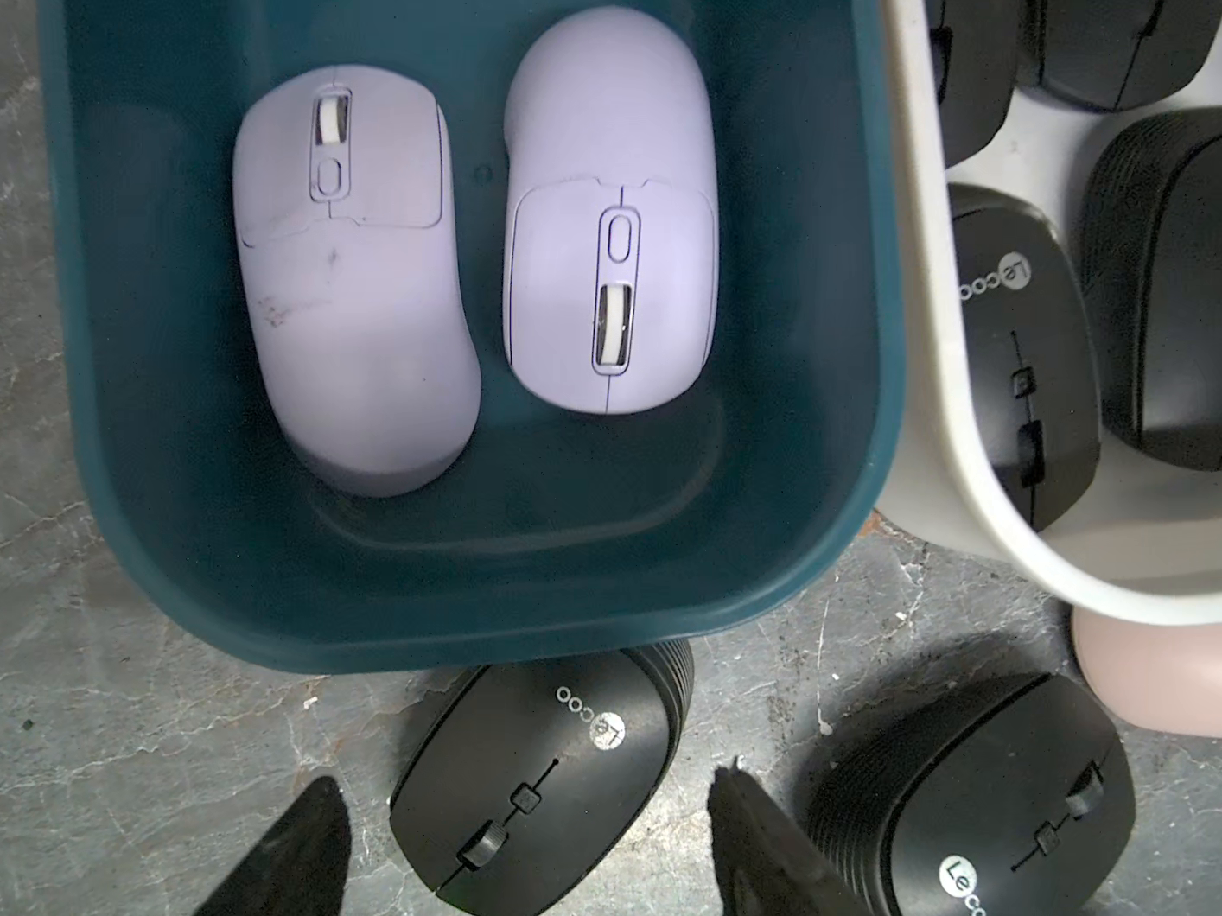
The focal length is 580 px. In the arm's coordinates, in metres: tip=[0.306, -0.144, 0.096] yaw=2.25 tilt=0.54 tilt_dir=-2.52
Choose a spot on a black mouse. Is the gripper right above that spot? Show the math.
Black mouse: at (541, 763)
Spot straight below the gripper: (524, 715)
Error right in the picture ~ 0.005 m
Error up in the picture ~ -0.012 m
Picture right, in the arm's axes = (cos(yaw), sin(yaw)) = (cos(2.25), sin(2.25)) = (-0.628, 0.778)
Picture up, in the arm's axes = (-sin(yaw), cos(yaw)) = (-0.778, -0.628)
Move = error right * picture right + error up * picture up = 0.005 * (-0.628, 0.778) + (-0.012) * (-0.778, -0.628) = (0.006, 0.011) m
Goal = tip + move = (0.306, -0.144) + (0.006, 0.011) = (0.312, -0.133) m
Length of the move = sqrt(0.006**2 + 0.011**2) = 0.013 m
Lined up (within 0.02 m)? 0.013 < 0.02, so yes
